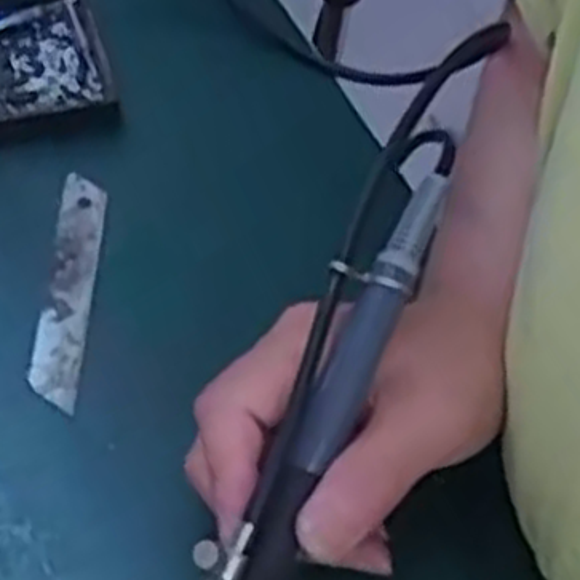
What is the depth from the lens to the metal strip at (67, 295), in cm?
42.5
